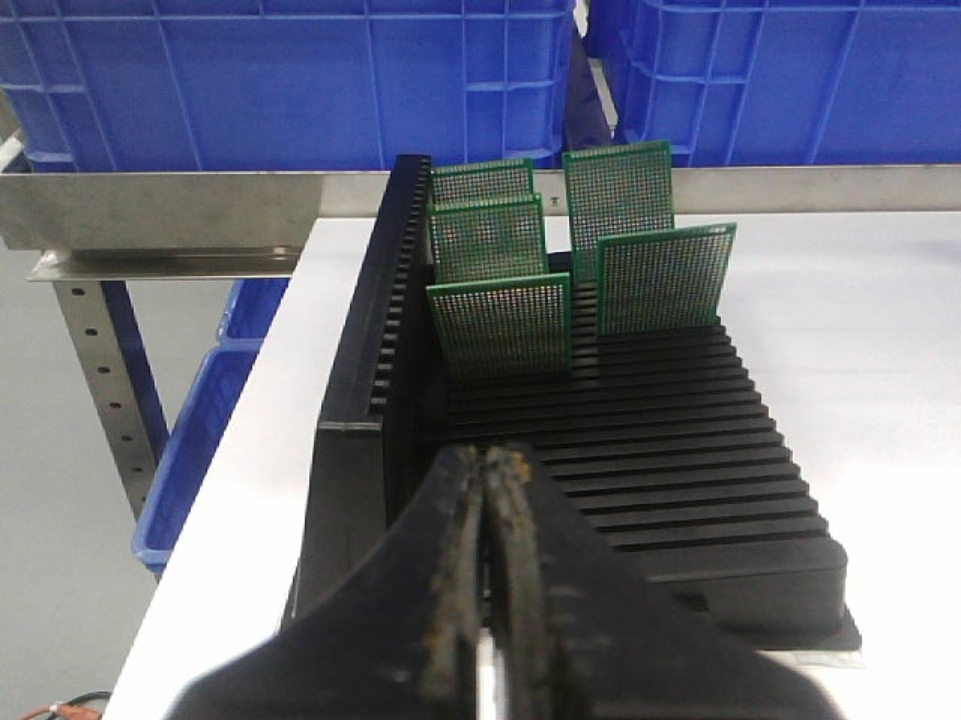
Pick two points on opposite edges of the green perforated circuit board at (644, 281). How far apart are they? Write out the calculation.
Physical span ≈ 6.2 cm
Edges: (598, 286), (725, 273)
Apparent span = √((725 - 598)² + (286 - 273)²) = 128 px
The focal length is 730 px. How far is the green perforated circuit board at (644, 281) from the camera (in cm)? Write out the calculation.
Distance from the camera = focal length · physical span / apparent span = 730 · 6.2 / 128 = 35.4 cm
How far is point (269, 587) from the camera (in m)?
0.292
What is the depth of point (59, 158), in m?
0.565
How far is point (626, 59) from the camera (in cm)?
57.7
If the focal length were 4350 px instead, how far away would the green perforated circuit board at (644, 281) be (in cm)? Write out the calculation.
Distance from the camera = focal length · physical span / apparent span = 4350 · 6.2 / 128 = 210.7 cm
